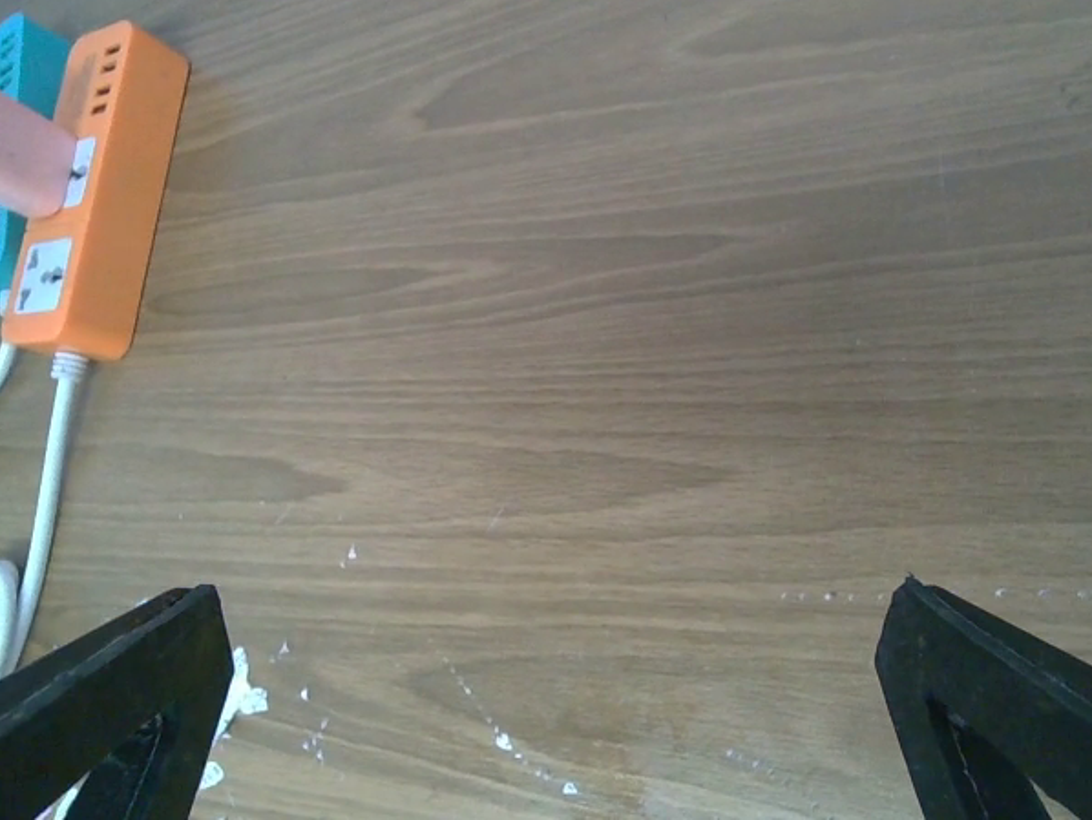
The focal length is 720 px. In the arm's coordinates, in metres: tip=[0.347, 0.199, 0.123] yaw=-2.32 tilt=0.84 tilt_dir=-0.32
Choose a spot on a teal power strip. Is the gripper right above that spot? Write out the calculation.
Teal power strip: at (21, 57)
Where the gripper would land: (733, 609)
Gap right in the image ~ -0.341 m
Gap up in the image ~ 0.278 m
Image right, in the arm's axes = (cos(yaw), sin(yaw)) = (cos(-2.32), sin(-2.32)) = (-0.681, -0.732)
Image up, in the arm's axes = (-sin(yaw), cos(yaw)) = (0.732, -0.681)
Move = gap right * image right + gap up * image up = -0.341 * (-0.681, -0.732) + 0.278 * (0.732, -0.681) = (0.436, 0.060) m
New position = tip + move = (0.347, 0.199) + (0.436, 0.060) = (0.783, 0.259) m
Distance to move = sqrt(0.436**2 + 0.060**2) = 0.440 m
Lined up (within 0.02 m)? 0.440 >= 0.02, so no
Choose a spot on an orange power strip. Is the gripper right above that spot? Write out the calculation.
Orange power strip: at (77, 291)
Where the gripper would land: (733, 609)
Gap right in the image ~ -0.265 m
Gap up in the image ~ 0.133 m
Image right, in the arm's axes = (cos(yaw), sin(yaw)) = (cos(-2.32), sin(-2.32)) = (-0.681, -0.732)
Image up, in the arm's axes = (-sin(yaw), cos(yaw)) = (0.732, -0.681)
Move = gap right * image right + gap up * image up = -0.265 * (-0.681, -0.732) + 0.133 * (0.732, -0.681) = (0.278, 0.103) m
New position = tip + move = (0.347, 0.199) + (0.278, 0.103) = (0.625, 0.302) m
Distance to move = sqrt(0.278**2 + 0.103**2) = 0.296 m
Lined up (within 0.02 m)? 0.296 >= 0.02, so no
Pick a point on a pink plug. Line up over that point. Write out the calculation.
Pink plug: at (21, 154)
Where the gripper would land: (733, 609)
Gap right in the image ~ -0.278 m
Gap up in the image ~ 0.189 m
Image right, in the arm's axes = (cos(yaw), sin(yaw)) = (cos(-2.32), sin(-2.32)) = (-0.681, -0.732)
Image up, in the arm's axes = (-sin(yaw), cos(yaw)) = (0.732, -0.681)
Move = gap right * image right + gap up * image up = -0.278 * (-0.681, -0.732) + 0.189 * (0.732, -0.681) = (0.328, 0.075) m
New position = tip + move = (0.347, 0.199) + (0.328, 0.075) = (0.675, 0.274) m
Distance to move = sqrt(0.328**2 + 0.075**2) = 0.336 m
Lined up before moving (within 0.02 m)? 0.336 >= 0.02, so no
